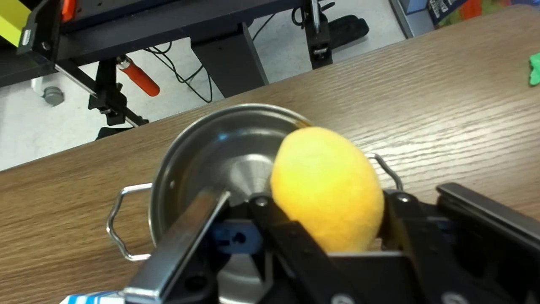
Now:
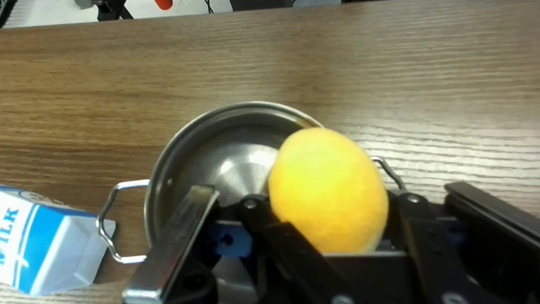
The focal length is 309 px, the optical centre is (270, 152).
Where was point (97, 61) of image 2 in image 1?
[133, 166]
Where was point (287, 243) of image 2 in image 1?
on the gripper
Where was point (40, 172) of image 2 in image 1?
[115, 273]
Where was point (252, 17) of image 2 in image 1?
[250, 98]
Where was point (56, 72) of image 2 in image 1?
[100, 185]
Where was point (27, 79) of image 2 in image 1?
[76, 198]
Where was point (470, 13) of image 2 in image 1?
[415, 55]
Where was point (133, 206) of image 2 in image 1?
hidden
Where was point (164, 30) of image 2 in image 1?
[182, 126]
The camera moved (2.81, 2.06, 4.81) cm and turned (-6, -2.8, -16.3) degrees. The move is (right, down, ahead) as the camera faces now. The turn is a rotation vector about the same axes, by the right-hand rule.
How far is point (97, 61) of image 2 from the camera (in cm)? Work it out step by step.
Same point in image 1: (133, 166)
Lens distortion: small
Without the rotation = (133, 166) rotated by (6, 2.8, 16.3) degrees = (156, 98)
Parallax in x = 156 - 97 = 59 px
Pixels from centre = 156 - 270 = -114 px
Depth = (focal length * move right - pixels from centre * move ahead) / parallax = (309 * 2.81 - (-114) * 4.81) / 59 = (868.29 - (-548.34)) / 59 = 1416.63 / 59 = 24.0 cm
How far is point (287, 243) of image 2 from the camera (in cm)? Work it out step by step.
Same point in image 1: it moves with the camera, so can't triangulate
Depth ≈ 9.2 cm
